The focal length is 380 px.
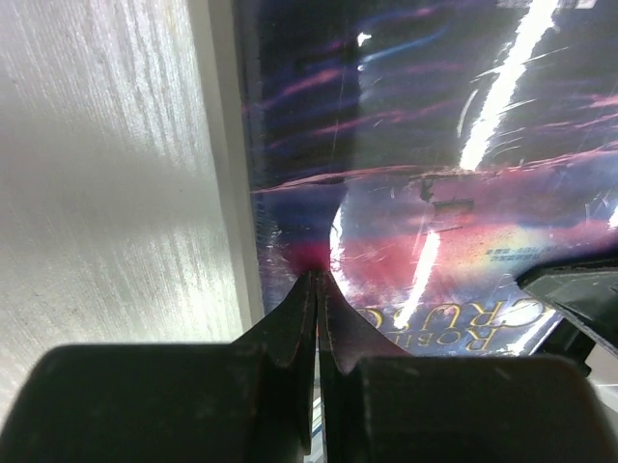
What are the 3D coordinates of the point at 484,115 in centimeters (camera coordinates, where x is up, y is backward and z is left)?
(3.4, -10.9, -5.0)

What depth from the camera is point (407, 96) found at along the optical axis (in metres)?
0.103

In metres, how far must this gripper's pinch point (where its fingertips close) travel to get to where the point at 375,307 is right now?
0.035

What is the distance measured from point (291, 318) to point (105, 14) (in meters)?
0.080

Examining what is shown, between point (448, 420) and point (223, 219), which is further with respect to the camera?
point (223, 219)

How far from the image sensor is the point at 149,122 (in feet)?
0.326

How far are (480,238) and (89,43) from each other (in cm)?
13.7

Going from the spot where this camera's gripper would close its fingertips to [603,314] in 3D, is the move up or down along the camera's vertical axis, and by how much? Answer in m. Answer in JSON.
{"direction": "down", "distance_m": 0.019}

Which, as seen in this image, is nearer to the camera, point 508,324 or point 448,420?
point 448,420

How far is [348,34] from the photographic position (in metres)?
0.090

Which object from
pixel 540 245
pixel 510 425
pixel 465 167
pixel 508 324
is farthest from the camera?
pixel 508 324

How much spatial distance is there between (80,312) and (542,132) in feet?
0.501

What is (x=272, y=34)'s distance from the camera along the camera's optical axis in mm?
89

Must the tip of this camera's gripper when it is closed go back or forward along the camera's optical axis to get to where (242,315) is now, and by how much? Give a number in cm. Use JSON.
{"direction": "forward", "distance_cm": 2.6}

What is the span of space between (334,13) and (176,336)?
0.129 m

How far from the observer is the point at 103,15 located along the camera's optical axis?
0.080 meters

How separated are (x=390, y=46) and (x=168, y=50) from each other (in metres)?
0.055

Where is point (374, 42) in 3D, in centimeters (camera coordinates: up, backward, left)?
(4.6, -9.2, -1.5)

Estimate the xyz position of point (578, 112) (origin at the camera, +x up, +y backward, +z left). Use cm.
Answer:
(3.6, -11.2, -7.9)

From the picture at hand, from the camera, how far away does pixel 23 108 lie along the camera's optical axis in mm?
79

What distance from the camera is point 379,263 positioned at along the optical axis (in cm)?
14.8

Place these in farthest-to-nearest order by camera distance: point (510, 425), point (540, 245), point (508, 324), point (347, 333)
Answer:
point (508, 324)
point (540, 245)
point (347, 333)
point (510, 425)

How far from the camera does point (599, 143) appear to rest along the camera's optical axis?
0.393ft

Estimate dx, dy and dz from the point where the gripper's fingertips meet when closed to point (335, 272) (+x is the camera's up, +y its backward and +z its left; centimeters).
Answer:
(0.3, 0.1, -0.8)

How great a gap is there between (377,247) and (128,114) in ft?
0.300

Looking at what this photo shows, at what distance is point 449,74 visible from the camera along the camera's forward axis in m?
0.100
